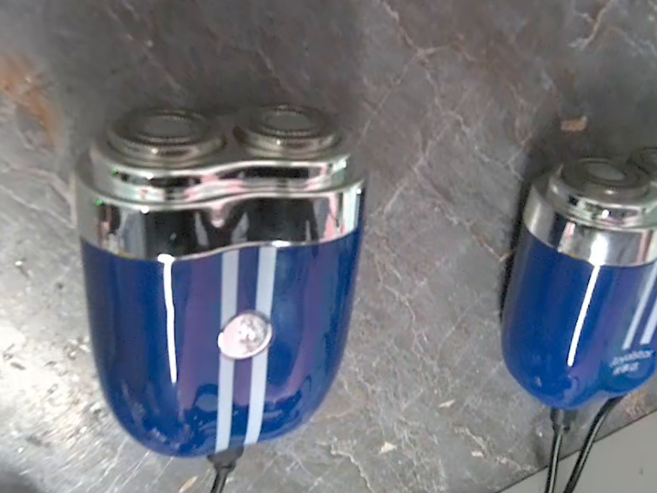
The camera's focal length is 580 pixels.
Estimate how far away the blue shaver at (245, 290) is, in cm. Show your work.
Actual size ~ 5.1 cm
Edge pixels: (85, 293), (353, 288)
Apparent size = sqrt((353 - 85)**2 + (293 - 288)**2) = 268 px
Depth = focal length * actual size / apparent size = 580 * 5.1 / 268 = 11.0 cm
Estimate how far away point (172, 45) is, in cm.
11.6
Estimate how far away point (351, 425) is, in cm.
18.2
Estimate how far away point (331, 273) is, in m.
0.114
